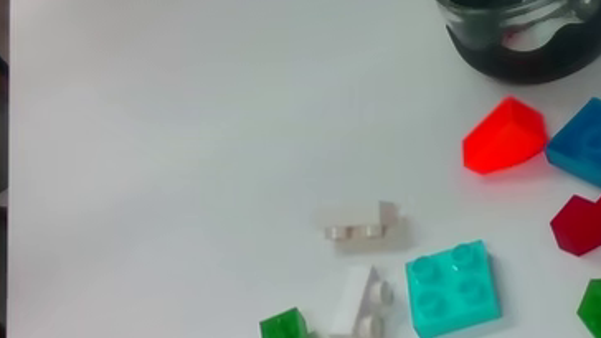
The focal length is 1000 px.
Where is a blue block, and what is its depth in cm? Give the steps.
Pixel: (451, 282)
Edges: (409, 302), (492, 277)
Apparent size = √((492 - 409)² + (302 - 277)²) = 87 px
True size ≈ 3.2 cm
Distance from the camera = focal length × true size / apparent size = 1000 × 3.2 / 87 = 36.8 cm
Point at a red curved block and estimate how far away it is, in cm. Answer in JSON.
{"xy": [583, 225], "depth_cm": 36.5}
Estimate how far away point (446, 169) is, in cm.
42.8
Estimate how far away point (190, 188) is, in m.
0.481
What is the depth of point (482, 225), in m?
0.399
